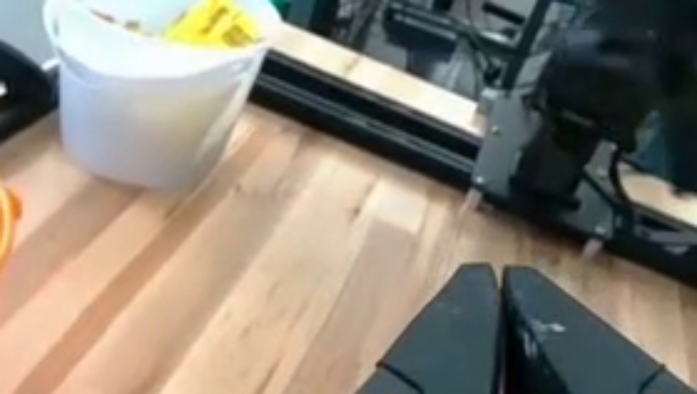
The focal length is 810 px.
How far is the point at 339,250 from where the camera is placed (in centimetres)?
56.7

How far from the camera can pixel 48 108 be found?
1.941 feet

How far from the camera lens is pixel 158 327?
46.3cm

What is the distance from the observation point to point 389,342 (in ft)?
1.656

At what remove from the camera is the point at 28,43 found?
7.815 ft

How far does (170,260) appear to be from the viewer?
0.509 metres

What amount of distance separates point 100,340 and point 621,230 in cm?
42.1

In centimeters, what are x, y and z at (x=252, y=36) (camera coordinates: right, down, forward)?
(-6.5, -11.2, 56.4)

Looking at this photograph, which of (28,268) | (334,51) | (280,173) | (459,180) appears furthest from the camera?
(334,51)

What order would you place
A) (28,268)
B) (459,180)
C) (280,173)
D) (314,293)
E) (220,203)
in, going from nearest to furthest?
(28,268), (314,293), (220,203), (280,173), (459,180)

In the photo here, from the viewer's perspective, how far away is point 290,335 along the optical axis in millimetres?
485

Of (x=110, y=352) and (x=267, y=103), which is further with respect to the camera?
(x=267, y=103)

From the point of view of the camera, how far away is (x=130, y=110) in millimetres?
513

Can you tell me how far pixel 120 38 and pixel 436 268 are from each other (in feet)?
0.863

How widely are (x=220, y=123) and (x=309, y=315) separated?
144mm

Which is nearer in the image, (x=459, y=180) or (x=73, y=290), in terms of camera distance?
(x=73, y=290)

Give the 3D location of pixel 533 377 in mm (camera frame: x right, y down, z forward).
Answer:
(19, 18, 82)

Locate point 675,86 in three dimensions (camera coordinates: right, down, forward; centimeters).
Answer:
(18.1, -6.1, 42.9)

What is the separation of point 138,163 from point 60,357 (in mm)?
156

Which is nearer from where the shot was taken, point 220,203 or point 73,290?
point 73,290

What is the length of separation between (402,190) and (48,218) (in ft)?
0.876

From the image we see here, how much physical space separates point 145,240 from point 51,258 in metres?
0.057

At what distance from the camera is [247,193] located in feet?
1.932
